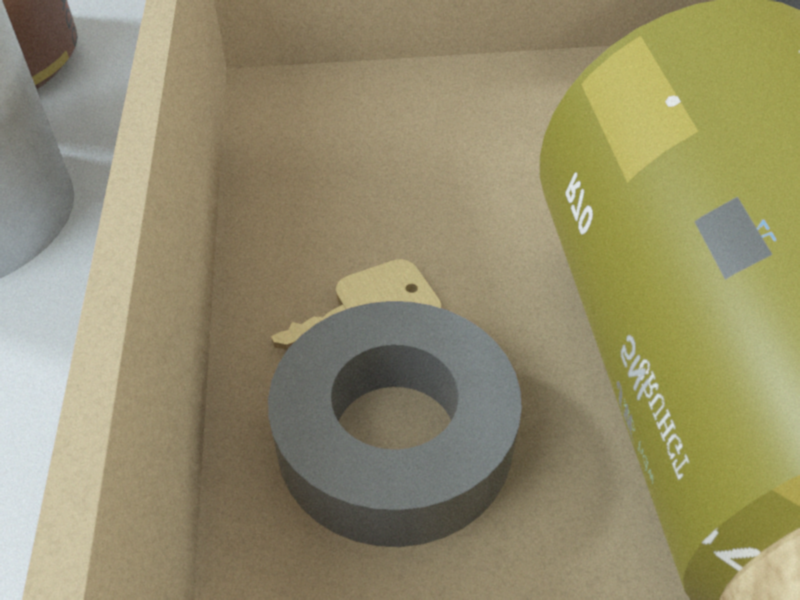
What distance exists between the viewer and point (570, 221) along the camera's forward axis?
20.5 centimetres

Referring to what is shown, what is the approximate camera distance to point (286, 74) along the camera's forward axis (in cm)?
33.3

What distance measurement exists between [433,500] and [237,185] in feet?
0.491

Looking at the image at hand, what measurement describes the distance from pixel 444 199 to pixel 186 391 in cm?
12.2

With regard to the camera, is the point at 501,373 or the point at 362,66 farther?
the point at 362,66

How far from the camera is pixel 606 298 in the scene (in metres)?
0.182

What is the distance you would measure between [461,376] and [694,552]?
75 millimetres

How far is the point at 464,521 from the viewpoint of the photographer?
0.194 m

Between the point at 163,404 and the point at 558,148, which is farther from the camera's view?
the point at 558,148

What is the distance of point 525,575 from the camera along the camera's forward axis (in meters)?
0.189

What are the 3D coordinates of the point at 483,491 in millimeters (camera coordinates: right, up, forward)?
(20, -45, 190)

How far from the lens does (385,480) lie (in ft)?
0.605

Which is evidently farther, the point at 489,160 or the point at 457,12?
the point at 457,12

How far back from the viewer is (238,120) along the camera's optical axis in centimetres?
31.1

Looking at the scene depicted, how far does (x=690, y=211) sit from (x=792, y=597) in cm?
7.5

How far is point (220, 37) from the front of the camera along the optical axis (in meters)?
0.324

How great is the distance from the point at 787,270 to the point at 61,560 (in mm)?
130

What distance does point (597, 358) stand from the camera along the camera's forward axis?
232 millimetres

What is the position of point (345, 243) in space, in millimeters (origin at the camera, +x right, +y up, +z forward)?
(-18, 19, 265)

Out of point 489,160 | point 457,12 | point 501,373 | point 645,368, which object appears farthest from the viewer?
point 457,12

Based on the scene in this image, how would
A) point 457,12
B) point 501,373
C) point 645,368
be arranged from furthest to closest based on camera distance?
1. point 457,12
2. point 501,373
3. point 645,368

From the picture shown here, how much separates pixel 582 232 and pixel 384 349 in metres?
0.059

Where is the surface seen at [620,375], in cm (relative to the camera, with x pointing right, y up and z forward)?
(4.9, -1.7, 17.7)
